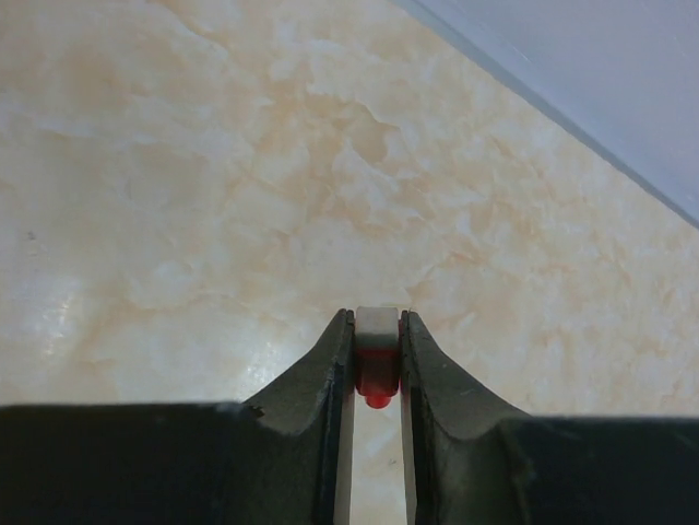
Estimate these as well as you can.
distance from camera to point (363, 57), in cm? About 26.7 cm
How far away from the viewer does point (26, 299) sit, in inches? About 8.0 in
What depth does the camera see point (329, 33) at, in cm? About 25.6 cm
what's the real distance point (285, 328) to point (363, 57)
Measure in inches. About 6.2 in
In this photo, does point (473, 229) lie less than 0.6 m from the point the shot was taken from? Yep
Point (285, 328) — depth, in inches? About 10.1 in
